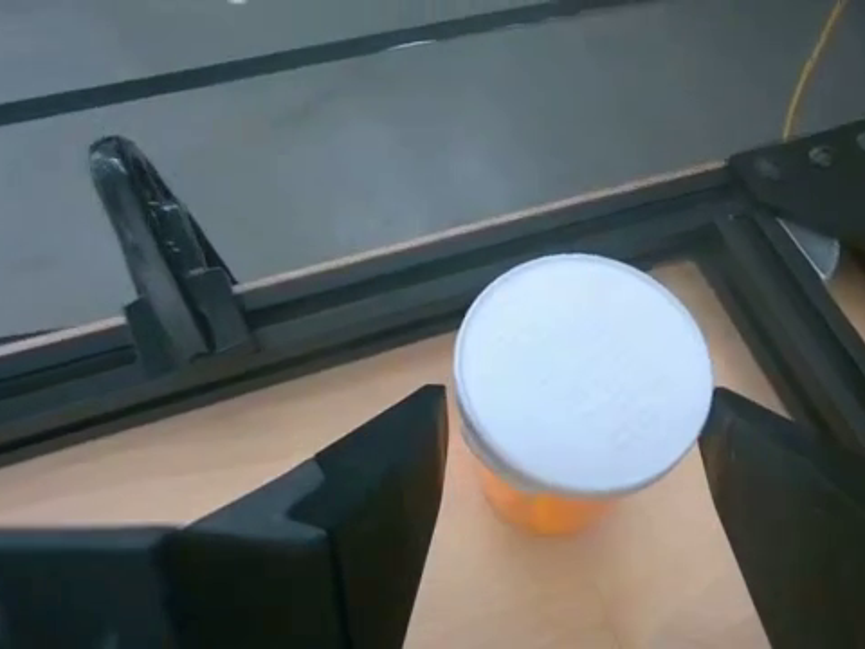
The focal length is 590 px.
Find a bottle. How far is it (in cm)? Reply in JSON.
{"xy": [579, 390], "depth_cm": 9.4}
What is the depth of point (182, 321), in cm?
14.3
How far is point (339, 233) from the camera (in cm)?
121.8
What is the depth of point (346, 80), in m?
1.45
